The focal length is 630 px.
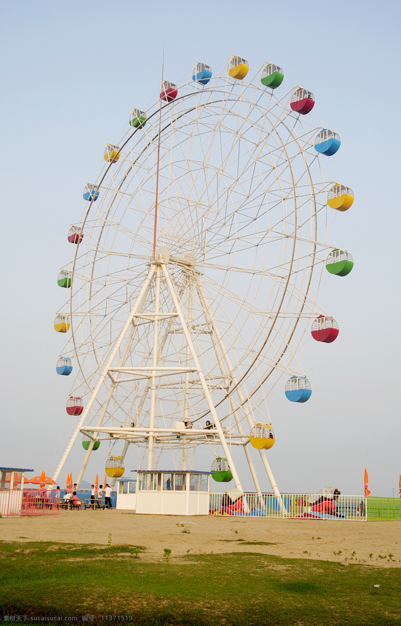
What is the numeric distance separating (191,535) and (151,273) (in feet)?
56.2

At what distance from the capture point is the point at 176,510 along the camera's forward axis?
25891 mm

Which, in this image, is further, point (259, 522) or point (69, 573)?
point (259, 522)

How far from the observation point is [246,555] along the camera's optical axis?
11.7 meters

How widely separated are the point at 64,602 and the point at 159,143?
28062 millimetres

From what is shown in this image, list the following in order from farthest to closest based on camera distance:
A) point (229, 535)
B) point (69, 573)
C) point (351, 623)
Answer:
point (229, 535), point (69, 573), point (351, 623)

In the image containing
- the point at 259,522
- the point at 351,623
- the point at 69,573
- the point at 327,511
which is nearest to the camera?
the point at 351,623

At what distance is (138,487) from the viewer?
27.1m

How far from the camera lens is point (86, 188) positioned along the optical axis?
3622 cm

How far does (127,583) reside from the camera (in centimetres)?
842

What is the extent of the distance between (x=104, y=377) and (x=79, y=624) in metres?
22.1

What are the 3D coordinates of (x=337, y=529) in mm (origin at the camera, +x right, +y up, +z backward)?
(4489, -7120, -20641)

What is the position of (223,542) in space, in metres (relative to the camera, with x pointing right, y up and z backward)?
(0.53, -5.35, -14.65)

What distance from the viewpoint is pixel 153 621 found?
23.6 feet

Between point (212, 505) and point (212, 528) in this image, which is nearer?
point (212, 528)

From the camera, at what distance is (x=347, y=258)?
26266mm

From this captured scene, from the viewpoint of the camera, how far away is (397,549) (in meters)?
14.2

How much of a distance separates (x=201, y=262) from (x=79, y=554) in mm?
20308

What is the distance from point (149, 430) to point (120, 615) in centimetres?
2017

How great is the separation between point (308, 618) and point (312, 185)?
22132 mm

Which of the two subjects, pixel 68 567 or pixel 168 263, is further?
pixel 168 263

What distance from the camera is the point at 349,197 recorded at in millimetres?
26484

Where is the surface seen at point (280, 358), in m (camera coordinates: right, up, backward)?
(3.34, -1.92, -26.34)
